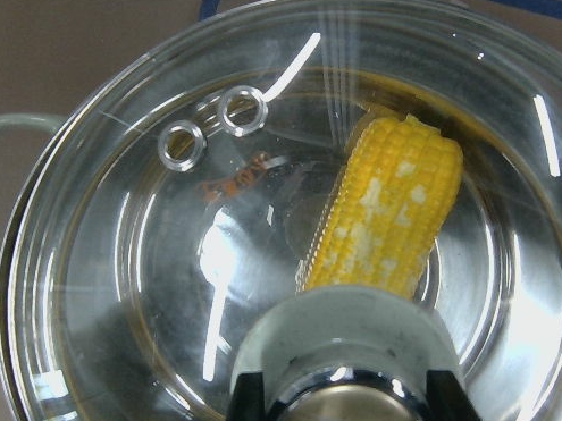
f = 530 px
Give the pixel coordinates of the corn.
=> (x=394, y=210)
